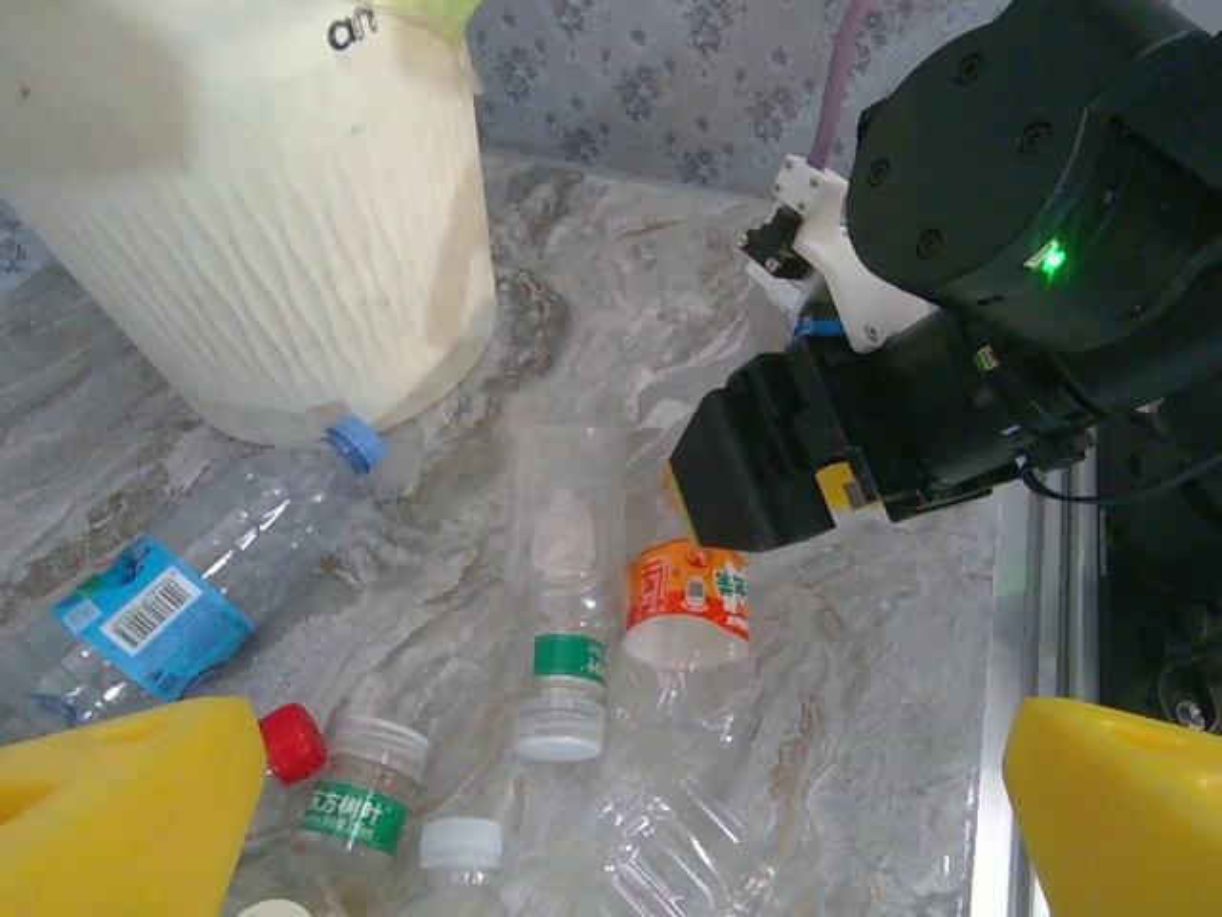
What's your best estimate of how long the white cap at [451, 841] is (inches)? 1.3
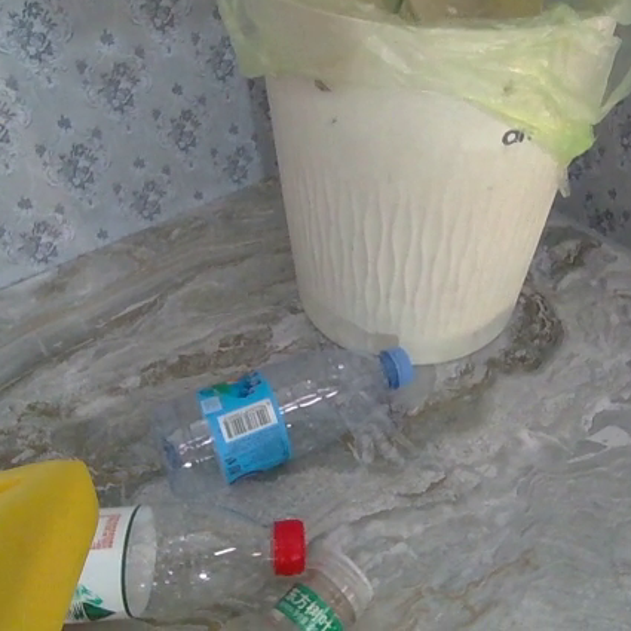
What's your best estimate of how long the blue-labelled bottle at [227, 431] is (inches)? 7.6
